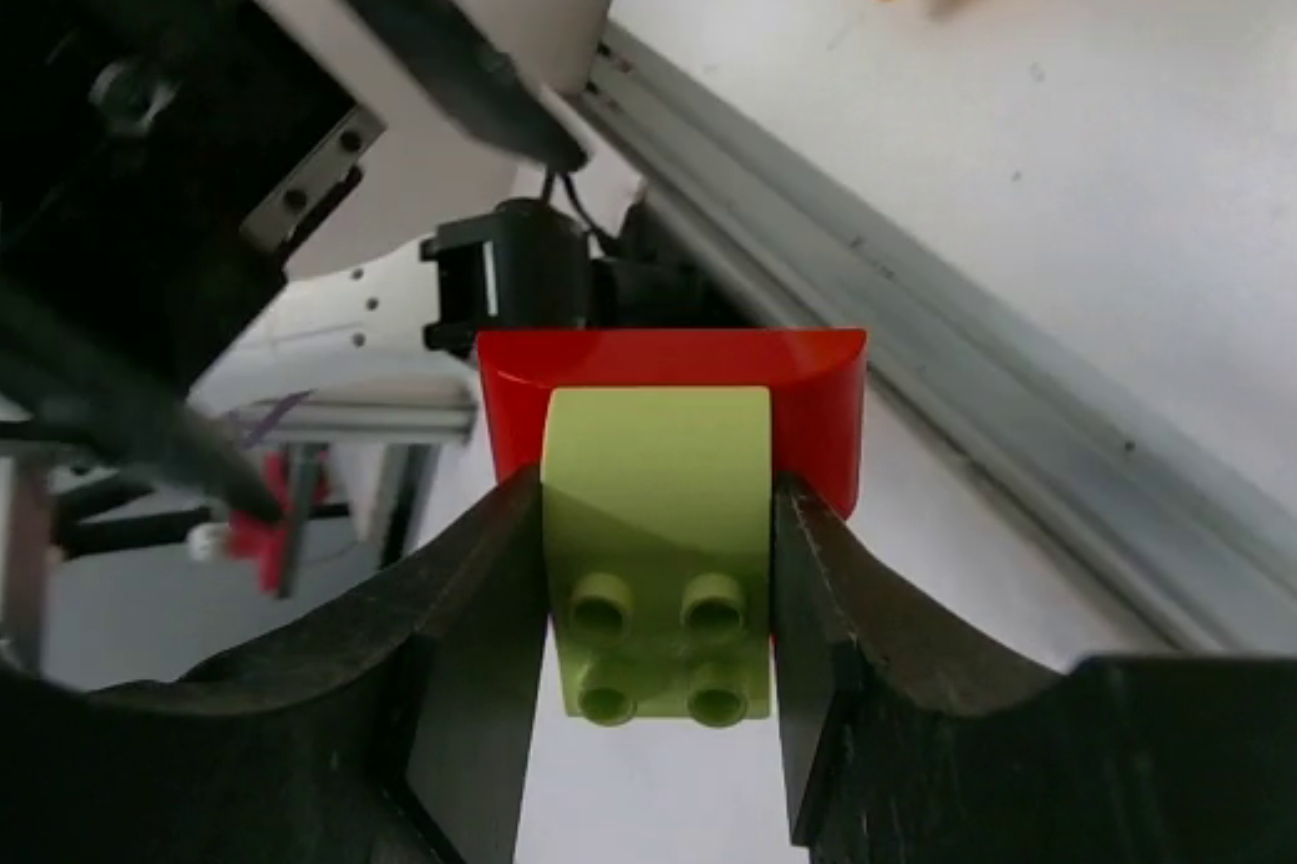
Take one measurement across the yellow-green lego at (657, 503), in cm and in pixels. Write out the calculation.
Real span ≈ 4.8 cm
Opposite edges: (657, 389), (657, 715)
Span in the image = 715 − 389 = 326 px
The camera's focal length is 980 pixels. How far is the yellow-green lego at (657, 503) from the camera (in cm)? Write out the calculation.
Depth = focal length × real span ÷ span in the image = 980 × 4.8 ÷ 326 = 14.4 cm
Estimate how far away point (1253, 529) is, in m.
0.31
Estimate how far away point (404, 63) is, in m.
0.21
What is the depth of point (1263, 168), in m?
0.31
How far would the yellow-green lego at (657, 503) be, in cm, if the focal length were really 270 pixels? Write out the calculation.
Depth = focal length × real span ÷ span in the image = 270 × 4.8 ÷ 326 = 4.0 cm
